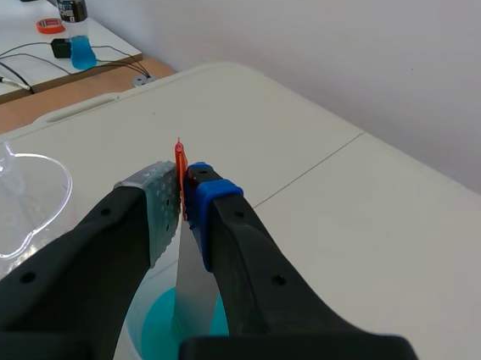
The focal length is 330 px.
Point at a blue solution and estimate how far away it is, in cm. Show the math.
Position in the image: (82, 56)
Opposite edges: (76, 37), (86, 69)
Apparent size = √((86 − 76)² + (69 − 37)²) = 34 px
Actual size ≈ 8.8 cm
Depth = focal length × actual size ÷ apparent size = 330 × 8.8 ÷ 34 = 85.4 cm
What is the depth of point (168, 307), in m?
0.242
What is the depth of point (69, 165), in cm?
37.0
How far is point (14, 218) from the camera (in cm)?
28.7
